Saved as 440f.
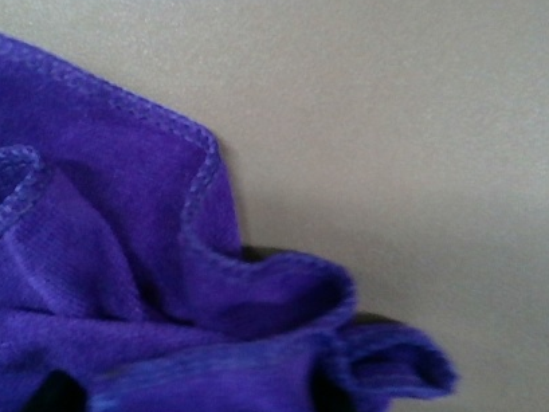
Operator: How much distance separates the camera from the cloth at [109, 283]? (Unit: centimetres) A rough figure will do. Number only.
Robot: 13
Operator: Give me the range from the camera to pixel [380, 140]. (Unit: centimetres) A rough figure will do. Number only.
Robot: 15
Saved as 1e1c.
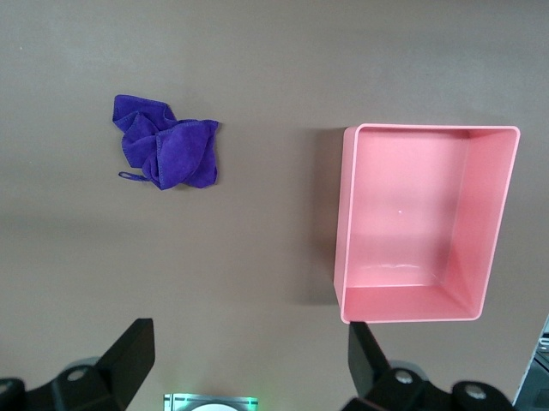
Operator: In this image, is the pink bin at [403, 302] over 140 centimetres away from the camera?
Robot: nope
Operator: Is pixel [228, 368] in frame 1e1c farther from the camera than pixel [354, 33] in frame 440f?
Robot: yep
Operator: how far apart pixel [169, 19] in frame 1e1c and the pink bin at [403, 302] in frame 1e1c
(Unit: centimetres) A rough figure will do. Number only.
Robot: 61
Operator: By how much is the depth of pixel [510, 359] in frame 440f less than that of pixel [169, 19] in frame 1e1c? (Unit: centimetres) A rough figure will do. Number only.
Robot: 34
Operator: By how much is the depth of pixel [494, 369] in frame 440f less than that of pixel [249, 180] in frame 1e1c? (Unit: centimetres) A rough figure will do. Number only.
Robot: 41
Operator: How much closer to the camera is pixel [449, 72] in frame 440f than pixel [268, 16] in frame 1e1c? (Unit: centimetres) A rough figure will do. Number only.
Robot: 36
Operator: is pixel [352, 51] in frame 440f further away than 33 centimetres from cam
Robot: nope
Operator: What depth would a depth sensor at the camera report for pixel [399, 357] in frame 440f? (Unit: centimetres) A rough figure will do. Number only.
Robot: 15
